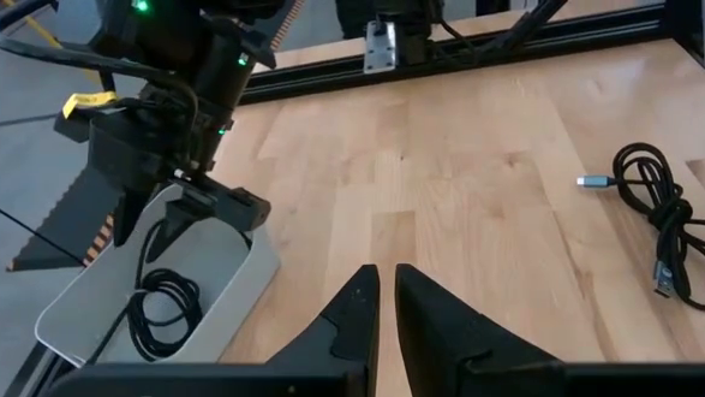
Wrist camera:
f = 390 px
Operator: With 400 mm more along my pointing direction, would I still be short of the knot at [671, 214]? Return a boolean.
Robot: False
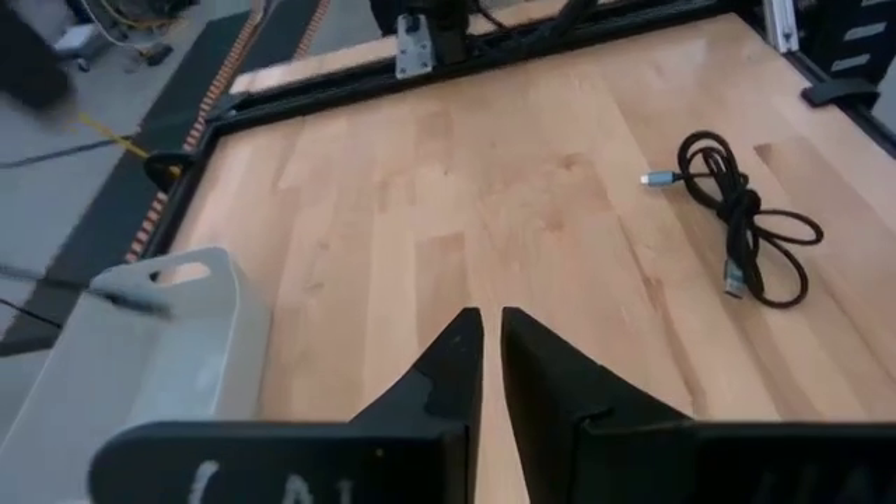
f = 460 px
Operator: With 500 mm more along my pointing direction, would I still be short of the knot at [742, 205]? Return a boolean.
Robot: False
